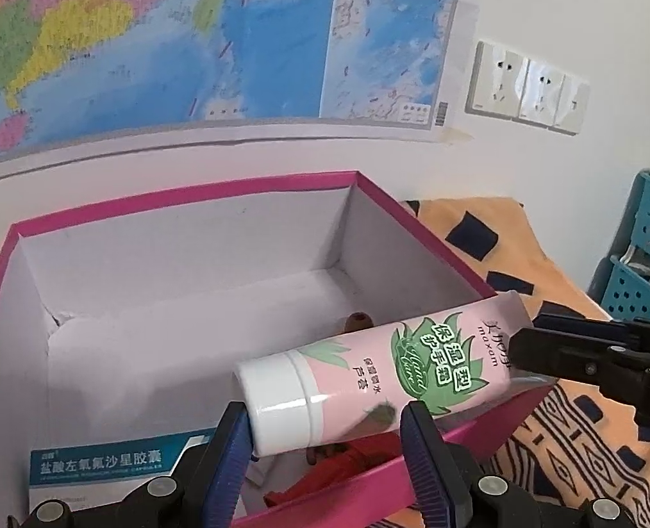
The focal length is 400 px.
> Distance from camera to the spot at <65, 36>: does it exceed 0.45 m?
no
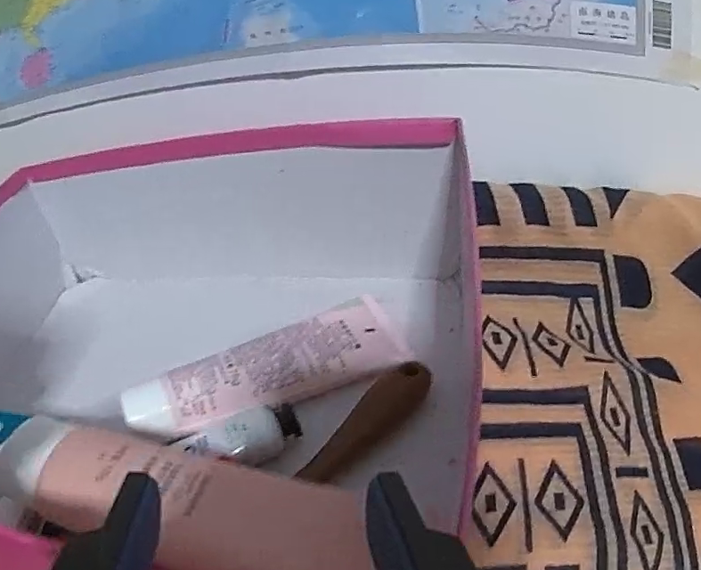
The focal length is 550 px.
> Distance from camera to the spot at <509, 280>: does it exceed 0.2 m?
yes
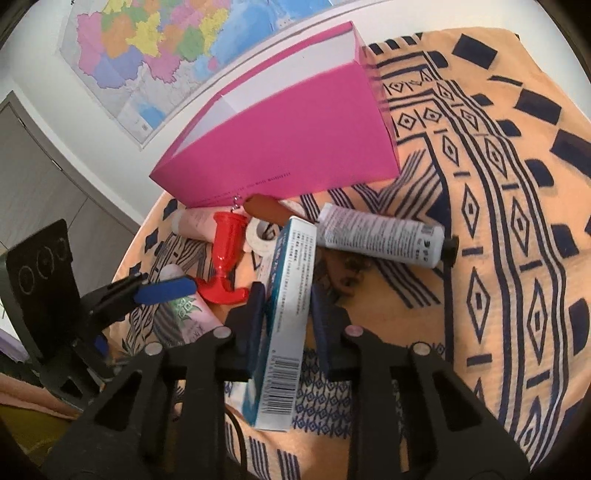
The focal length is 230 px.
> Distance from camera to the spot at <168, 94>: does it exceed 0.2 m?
yes
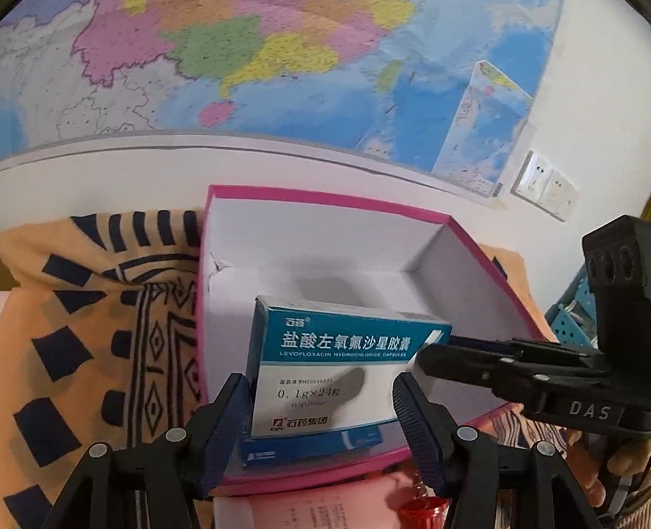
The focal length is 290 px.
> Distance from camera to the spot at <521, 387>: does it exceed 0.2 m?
no
